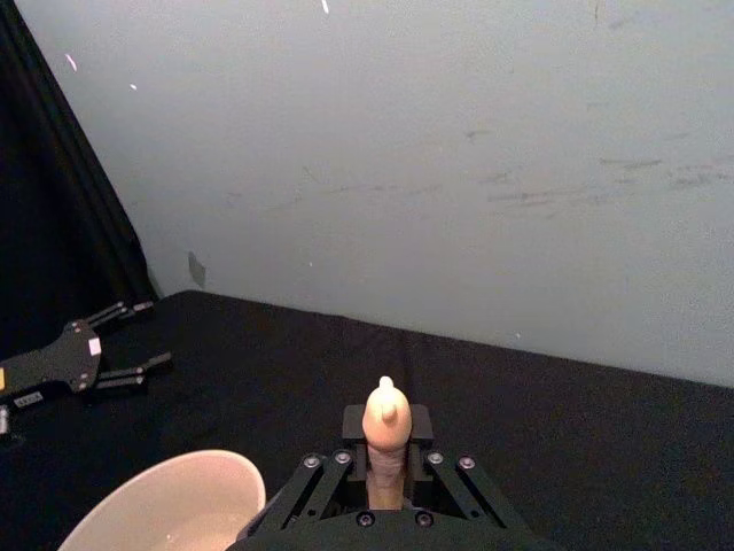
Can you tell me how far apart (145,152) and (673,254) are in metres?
0.771

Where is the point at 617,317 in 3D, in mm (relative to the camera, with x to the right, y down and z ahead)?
(220, 36, 390)

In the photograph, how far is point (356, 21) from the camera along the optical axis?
16.29 inches

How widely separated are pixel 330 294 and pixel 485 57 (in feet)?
1.190

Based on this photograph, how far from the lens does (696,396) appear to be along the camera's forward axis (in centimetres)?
34.6

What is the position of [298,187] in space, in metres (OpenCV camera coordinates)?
(-0.083, -0.111, 0.567)

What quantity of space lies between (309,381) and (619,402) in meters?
0.302

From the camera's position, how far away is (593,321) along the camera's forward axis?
40.6 centimetres

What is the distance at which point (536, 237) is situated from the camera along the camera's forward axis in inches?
15.85

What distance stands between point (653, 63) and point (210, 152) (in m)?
0.545

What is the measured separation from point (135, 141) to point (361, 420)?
30.98 inches

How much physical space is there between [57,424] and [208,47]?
1.652 feet

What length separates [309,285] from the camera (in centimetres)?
64.7

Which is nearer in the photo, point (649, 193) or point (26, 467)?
point (649, 193)

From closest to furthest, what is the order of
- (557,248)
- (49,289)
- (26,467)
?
(557,248) < (26,467) < (49,289)

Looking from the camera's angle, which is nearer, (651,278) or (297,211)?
(651,278)

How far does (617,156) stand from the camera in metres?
0.334

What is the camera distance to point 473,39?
14.12 inches

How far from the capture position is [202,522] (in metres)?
0.317

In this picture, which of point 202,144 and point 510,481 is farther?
point 202,144

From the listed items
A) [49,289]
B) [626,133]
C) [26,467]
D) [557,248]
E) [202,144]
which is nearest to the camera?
[626,133]

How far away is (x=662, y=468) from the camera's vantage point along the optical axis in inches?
12.12

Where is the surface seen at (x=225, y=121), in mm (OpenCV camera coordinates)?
(-185, -205, 597)
